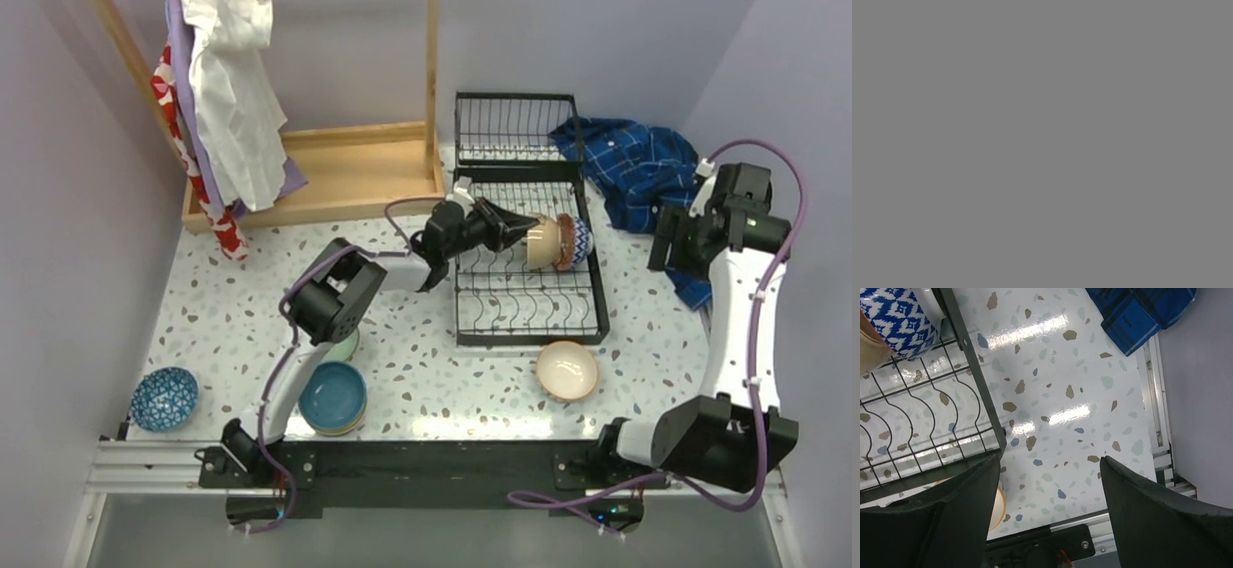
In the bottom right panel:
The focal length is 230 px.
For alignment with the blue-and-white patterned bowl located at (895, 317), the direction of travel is left.
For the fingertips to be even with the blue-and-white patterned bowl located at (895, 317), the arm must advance 13.1 centimetres.
